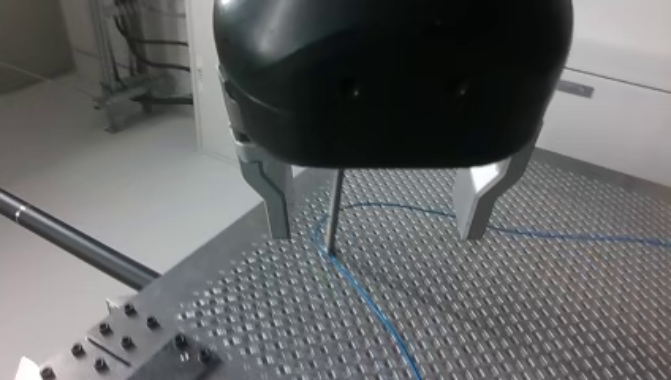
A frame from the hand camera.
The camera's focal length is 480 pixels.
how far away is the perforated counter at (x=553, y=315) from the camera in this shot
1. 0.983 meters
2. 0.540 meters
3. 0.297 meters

2. 0.540 meters

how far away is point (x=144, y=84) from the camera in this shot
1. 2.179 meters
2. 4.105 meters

1. 2.179 meters

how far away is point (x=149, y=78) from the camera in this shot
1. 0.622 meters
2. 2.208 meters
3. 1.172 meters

2. 2.208 meters

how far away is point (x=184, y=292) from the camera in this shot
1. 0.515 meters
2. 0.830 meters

1. 0.515 meters

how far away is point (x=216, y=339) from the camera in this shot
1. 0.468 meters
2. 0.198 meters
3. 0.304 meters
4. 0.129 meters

1. 0.468 meters

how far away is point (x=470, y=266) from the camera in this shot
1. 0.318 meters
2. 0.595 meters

2. 0.595 meters

